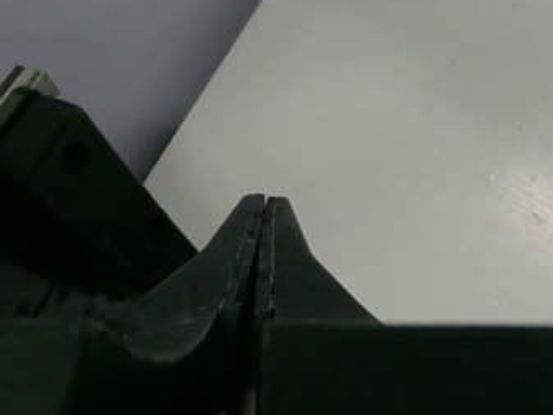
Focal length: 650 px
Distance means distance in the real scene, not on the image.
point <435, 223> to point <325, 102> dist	18.5 centimetres
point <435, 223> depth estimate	53.4 centimetres
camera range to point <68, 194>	14.8 centimetres
